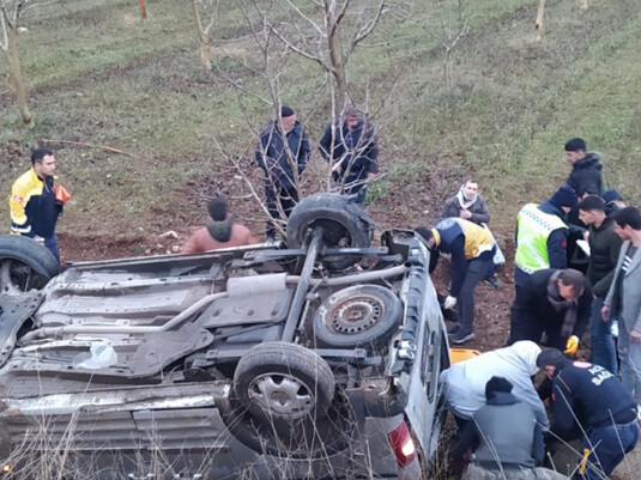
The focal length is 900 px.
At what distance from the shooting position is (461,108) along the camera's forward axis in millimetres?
13897

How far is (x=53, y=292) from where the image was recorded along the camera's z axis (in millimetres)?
5541

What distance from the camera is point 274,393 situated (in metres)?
4.14

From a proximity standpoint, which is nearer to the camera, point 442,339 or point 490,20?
point 442,339

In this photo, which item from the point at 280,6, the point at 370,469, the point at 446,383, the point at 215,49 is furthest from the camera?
the point at 280,6

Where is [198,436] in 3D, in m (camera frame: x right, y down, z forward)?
(-0.60, 0.97, 4.39)

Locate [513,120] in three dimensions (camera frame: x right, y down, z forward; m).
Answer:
(2.85, -1.76, 13.32)

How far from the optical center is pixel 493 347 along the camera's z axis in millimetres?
7037

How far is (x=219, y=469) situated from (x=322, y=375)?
875 millimetres

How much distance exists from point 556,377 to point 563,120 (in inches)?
367

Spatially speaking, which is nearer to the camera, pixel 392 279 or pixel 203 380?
pixel 203 380

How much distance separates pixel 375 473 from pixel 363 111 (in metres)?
4.43

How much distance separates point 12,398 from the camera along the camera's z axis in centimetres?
454

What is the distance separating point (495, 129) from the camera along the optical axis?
12.8 metres

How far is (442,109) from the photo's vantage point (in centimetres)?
1393

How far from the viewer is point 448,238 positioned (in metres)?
6.77

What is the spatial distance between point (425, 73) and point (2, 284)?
11734 mm

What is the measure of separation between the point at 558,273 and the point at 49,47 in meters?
16.8

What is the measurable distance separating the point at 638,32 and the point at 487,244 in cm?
1505

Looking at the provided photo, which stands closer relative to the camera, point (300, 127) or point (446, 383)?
point (446, 383)

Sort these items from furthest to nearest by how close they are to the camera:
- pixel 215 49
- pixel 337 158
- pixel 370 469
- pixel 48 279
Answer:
pixel 215 49
pixel 337 158
pixel 48 279
pixel 370 469

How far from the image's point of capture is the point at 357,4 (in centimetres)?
2306

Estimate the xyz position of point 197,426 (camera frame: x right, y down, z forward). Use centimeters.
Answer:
(-61, 92, 436)
